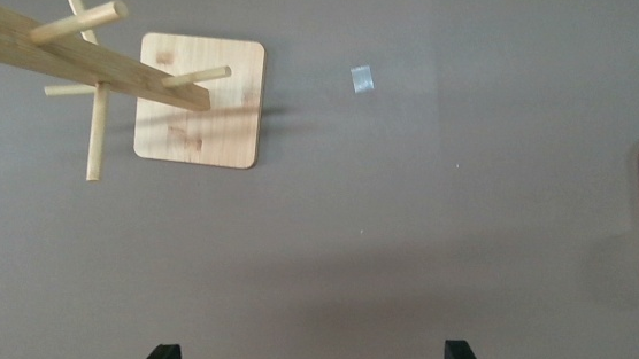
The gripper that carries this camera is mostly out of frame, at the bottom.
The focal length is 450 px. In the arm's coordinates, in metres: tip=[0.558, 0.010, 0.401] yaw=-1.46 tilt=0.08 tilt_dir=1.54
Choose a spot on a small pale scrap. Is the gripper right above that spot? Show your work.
Small pale scrap: at (363, 77)
Going straight down, the gripper lands at: (361, 208)
Gap right in the image ≈ 0.005 m
Gap up in the image ≈ 0.166 m
Image right, in the arm's axes = (cos(yaw), sin(yaw)) = (cos(-1.46), sin(-1.46)) = (0.111, -0.994)
Image up, in the arm's axes = (-sin(yaw), cos(yaw)) = (0.994, 0.111)
Move = gap right * image right + gap up * image up = 0.005 * (0.111, -0.994) + 0.166 * (0.994, 0.111) = (0.166, 0.013) m
Goal = tip + move = (0.558, 0.010) + (0.166, 0.013) = (0.724, 0.023) m
Length of the move = sqrt(0.166^2 + 0.013^2) = 0.167 m
Lined up (within 0.02 m)? 0.167 >= 0.02, so no
